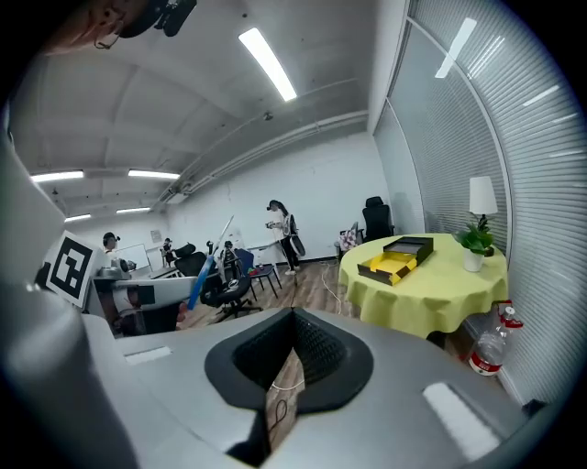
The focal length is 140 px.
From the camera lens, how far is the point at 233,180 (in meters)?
3.569

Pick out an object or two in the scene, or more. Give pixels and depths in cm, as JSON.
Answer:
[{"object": "scissors", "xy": [198, 285], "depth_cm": 16.1}, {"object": "box", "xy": [393, 260], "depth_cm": 64.7}]

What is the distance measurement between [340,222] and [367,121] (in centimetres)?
214.2

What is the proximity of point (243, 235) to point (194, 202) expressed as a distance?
97.73 inches

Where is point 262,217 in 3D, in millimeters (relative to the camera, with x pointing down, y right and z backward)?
(-505, -767, -3459)

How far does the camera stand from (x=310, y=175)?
289.1 centimetres

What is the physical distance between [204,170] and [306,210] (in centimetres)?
348.3

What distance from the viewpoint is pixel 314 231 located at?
309.5cm

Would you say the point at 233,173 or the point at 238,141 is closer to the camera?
the point at 238,141

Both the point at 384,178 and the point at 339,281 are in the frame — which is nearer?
the point at 339,281

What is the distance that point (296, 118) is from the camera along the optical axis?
2.470 m

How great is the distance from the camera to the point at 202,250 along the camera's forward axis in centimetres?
451.0

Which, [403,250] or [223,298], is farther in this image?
[223,298]

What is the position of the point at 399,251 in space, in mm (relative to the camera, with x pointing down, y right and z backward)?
(73, 550, -610)

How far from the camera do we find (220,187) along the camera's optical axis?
3.746 m

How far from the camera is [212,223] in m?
4.090

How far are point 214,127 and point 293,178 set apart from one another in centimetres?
235.4

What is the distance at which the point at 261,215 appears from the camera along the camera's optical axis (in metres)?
3.455
